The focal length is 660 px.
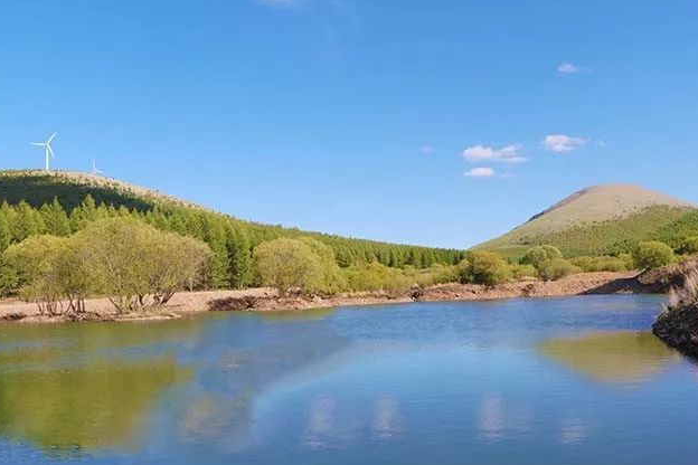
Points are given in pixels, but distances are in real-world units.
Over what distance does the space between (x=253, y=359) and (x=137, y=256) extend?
39.9 meters

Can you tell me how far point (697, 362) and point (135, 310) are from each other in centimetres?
5648

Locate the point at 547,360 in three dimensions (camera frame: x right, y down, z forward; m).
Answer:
(8.45, 5.45, 27.77)

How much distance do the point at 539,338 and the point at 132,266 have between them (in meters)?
44.1

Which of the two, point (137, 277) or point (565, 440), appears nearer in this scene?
point (565, 440)

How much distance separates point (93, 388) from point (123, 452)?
9.99 metres

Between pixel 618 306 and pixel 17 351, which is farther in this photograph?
pixel 618 306

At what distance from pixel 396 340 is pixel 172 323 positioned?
24.9m

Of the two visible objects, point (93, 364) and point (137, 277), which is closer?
point (93, 364)

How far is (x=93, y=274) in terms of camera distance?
64318mm

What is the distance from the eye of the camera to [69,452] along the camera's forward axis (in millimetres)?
15690

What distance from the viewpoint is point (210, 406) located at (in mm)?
20243

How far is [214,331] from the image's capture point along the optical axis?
4825cm

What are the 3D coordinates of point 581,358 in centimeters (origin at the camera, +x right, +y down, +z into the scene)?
(995, 540, 2794)

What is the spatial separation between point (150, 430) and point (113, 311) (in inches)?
2205

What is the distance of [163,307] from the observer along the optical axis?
246 ft

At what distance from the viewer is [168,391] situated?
75.8 ft

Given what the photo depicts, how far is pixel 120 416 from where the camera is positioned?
63.6ft

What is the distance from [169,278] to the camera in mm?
71667

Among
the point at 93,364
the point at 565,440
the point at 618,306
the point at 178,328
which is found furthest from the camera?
the point at 618,306

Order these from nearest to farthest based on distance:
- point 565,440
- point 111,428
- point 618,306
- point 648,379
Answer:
point 565,440 → point 111,428 → point 648,379 → point 618,306

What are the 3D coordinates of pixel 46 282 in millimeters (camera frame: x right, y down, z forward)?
(-29461, 4855, 64622)

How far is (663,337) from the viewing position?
33.1m
